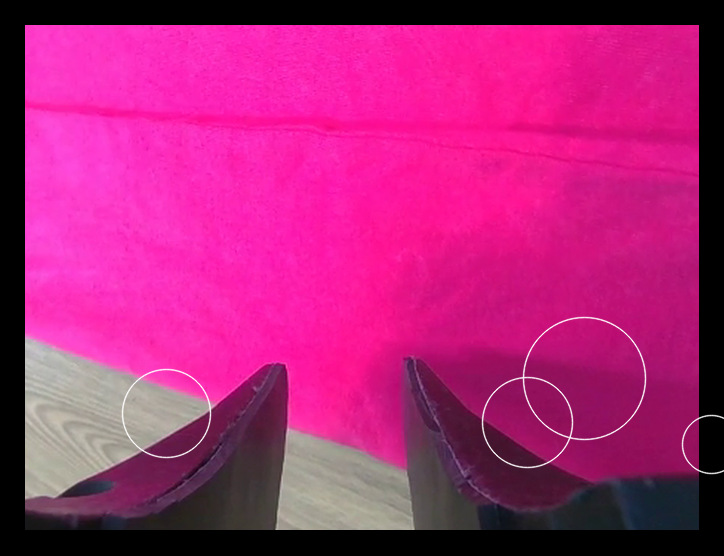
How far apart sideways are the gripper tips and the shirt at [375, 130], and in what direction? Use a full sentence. The off-center distance of the shirt at [375, 130] from the gripper centerline is 9 millimetres right.
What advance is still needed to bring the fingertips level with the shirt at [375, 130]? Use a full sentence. The along-axis distance from the fingertips to the shirt at [375, 130] works out to 55 millimetres.
